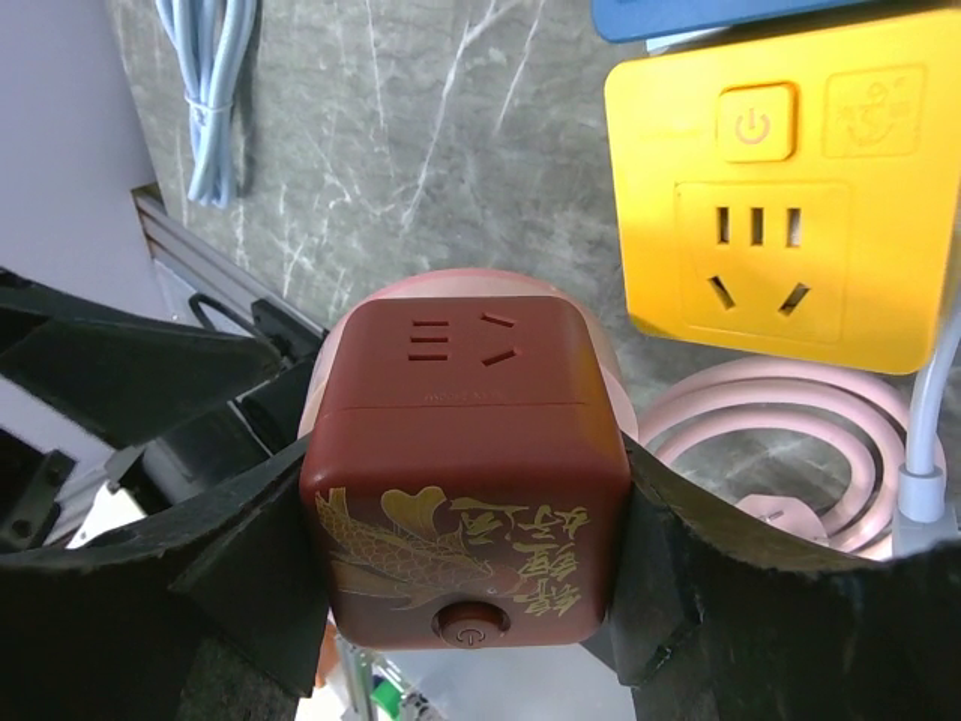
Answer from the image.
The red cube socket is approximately 0.05 m in width.
